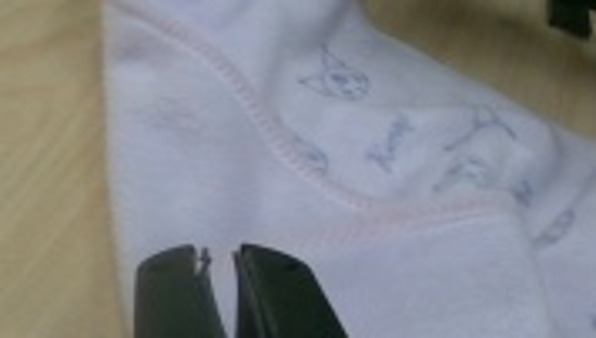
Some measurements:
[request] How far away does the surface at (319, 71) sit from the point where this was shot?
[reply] 26.9 centimeters.
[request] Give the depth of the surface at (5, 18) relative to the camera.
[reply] 24.0 centimeters.
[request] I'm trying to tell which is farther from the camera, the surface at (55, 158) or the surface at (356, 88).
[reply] The surface at (356, 88).
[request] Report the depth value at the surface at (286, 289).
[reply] 9.5 centimeters.
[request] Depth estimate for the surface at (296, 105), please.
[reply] 25.3 centimeters.
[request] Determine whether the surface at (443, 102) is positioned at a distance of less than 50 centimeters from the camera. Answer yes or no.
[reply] Yes.
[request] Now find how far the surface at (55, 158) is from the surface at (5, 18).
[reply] 6.8 centimeters.
